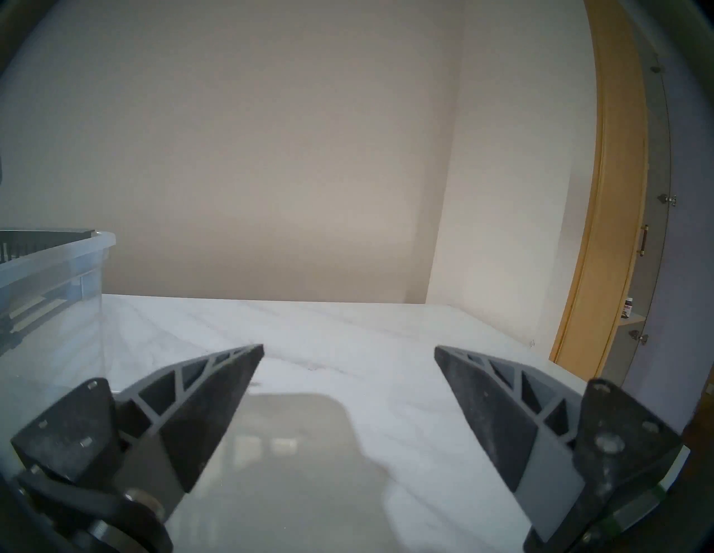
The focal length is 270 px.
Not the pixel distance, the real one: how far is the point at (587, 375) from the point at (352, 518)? About 42.9 in apart.
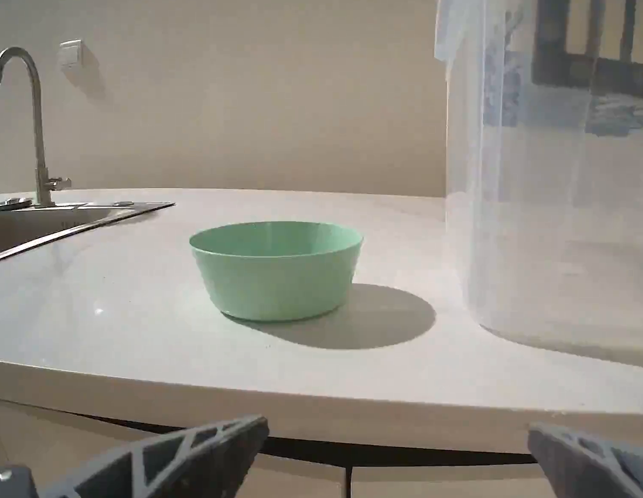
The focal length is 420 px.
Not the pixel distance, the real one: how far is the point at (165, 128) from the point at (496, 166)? About 48.5 in apart.
